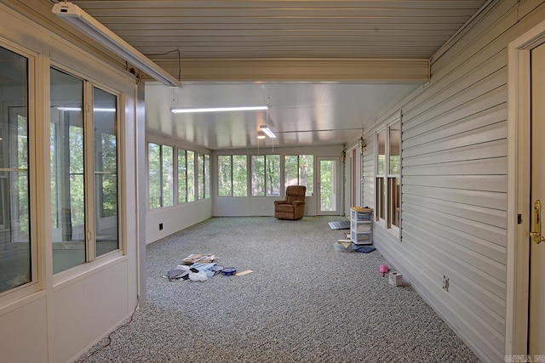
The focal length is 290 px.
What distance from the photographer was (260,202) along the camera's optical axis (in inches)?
391

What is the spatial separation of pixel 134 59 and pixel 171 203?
538 centimetres

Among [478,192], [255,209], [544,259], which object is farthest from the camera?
[255,209]

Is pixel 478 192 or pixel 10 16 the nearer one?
pixel 10 16

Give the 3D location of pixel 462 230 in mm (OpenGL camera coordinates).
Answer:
(1512, -392, -2287)

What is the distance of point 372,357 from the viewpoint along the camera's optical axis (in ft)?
6.70

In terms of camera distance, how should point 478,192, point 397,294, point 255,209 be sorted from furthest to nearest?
point 255,209, point 397,294, point 478,192

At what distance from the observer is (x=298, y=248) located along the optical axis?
5.27 meters

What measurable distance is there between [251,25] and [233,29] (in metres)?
0.15

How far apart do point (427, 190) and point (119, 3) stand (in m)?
3.05

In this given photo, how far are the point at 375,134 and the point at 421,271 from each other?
2821mm

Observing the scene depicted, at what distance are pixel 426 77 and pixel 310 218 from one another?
6769mm

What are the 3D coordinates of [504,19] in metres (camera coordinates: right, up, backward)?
(1.45, 1.01, -1.80)

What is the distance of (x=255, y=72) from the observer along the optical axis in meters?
2.76

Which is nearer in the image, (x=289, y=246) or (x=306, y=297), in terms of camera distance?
(x=306, y=297)

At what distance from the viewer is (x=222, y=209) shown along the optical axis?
996 cm

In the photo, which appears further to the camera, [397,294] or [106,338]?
[397,294]

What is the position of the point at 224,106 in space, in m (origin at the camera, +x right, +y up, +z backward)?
(-0.68, 1.06, -4.07)

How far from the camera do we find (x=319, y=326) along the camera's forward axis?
8.08 ft

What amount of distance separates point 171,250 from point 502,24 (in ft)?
17.2

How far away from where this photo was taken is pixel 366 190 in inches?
244

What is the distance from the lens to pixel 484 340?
78.9 inches

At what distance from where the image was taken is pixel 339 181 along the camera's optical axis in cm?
969
